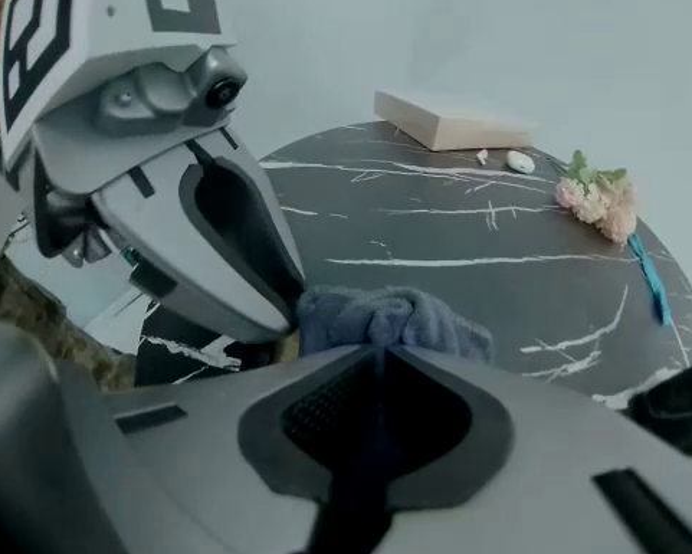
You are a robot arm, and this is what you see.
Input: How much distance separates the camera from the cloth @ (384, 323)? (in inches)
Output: 4.6 in
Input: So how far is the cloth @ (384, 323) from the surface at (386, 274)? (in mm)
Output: 55 mm
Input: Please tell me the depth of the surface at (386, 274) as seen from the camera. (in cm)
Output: 16.5 cm
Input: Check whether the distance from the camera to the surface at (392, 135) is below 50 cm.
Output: Yes
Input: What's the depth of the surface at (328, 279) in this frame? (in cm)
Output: 16.4 cm
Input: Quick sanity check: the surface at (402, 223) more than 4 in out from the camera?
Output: Yes
